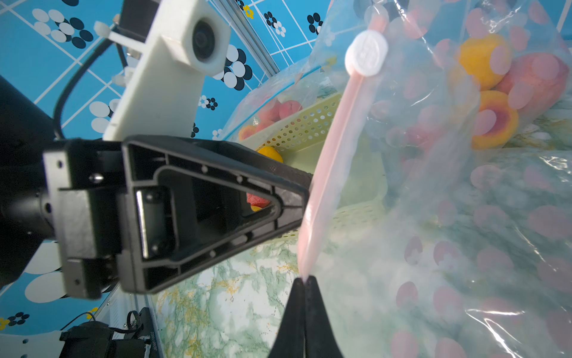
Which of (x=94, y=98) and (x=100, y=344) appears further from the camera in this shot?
(x=94, y=98)

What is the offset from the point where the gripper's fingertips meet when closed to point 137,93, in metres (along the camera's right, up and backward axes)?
(-0.083, 0.090, -0.008)

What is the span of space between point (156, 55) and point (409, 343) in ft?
1.03

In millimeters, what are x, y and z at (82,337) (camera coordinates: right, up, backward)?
(-353, -248, -329)

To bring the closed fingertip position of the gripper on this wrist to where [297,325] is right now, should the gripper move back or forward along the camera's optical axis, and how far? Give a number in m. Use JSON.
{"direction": "back", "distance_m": 0.029}

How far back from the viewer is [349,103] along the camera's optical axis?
0.269 ft

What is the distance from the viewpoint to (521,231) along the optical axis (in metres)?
0.21

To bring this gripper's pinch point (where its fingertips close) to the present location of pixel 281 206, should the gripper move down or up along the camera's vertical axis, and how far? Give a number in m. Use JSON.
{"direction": "up", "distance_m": 0.037}

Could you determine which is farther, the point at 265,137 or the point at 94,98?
the point at 94,98

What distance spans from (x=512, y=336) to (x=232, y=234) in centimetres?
26.4

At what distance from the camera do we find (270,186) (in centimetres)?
9.0

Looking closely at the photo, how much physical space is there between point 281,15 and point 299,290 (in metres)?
0.66

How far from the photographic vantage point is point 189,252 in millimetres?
93

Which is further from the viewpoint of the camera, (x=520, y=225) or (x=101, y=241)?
(x=520, y=225)

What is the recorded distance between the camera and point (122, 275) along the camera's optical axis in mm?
92

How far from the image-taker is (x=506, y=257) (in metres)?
0.21

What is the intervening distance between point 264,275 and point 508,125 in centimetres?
39.1

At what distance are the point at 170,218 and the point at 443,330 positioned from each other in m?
0.27

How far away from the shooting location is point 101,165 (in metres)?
0.09

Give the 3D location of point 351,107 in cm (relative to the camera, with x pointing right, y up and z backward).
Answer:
(2.2, 2.6, -8.2)

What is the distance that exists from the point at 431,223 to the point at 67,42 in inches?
30.95

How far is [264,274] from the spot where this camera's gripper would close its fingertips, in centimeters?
27.4

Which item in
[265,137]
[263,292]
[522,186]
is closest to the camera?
[522,186]

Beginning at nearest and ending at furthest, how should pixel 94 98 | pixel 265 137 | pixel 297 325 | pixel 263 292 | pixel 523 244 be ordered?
1. pixel 297 325
2. pixel 523 244
3. pixel 263 292
4. pixel 265 137
5. pixel 94 98

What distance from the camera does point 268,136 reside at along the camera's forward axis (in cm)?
43.7

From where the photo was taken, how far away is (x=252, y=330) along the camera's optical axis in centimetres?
30.5

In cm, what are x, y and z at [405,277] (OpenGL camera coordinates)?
(13.0, -11.5, -24.1)
